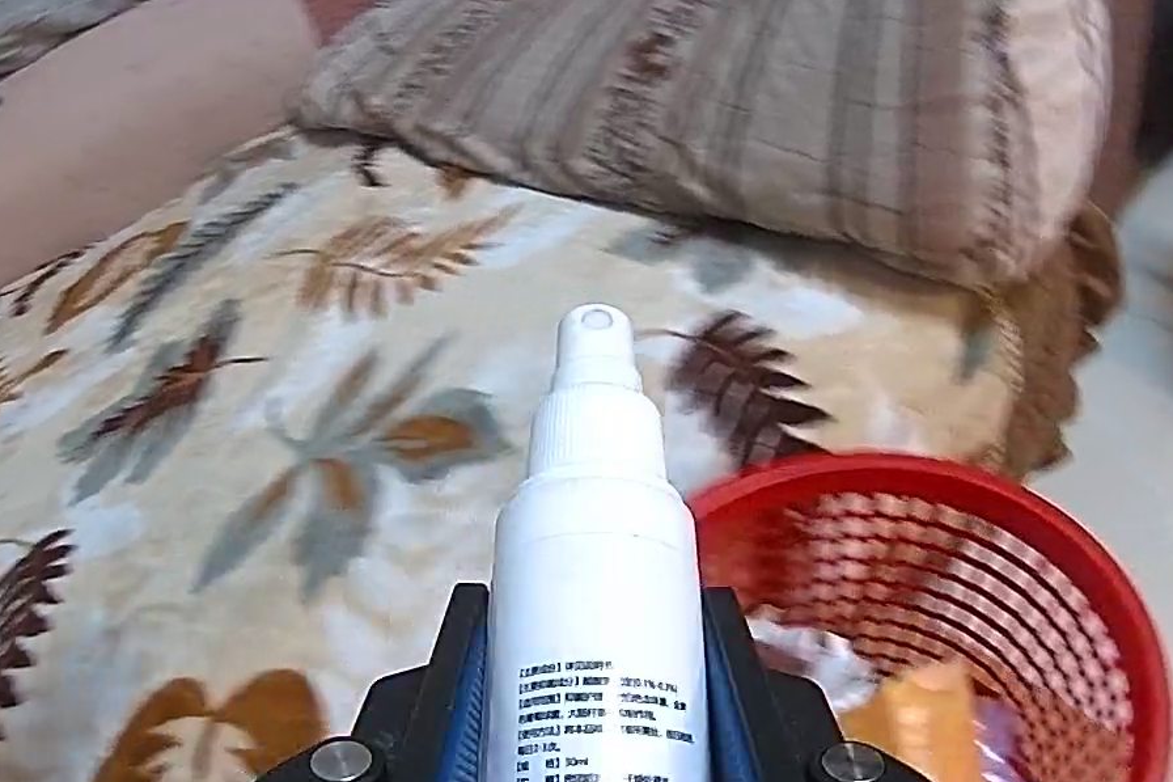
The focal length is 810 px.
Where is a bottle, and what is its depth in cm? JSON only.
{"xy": [598, 751], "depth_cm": 8.6}
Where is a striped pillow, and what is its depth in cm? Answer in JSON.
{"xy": [867, 41], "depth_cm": 37.6}
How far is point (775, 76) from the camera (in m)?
0.42
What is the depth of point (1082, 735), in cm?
23.4
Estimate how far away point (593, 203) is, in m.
0.53
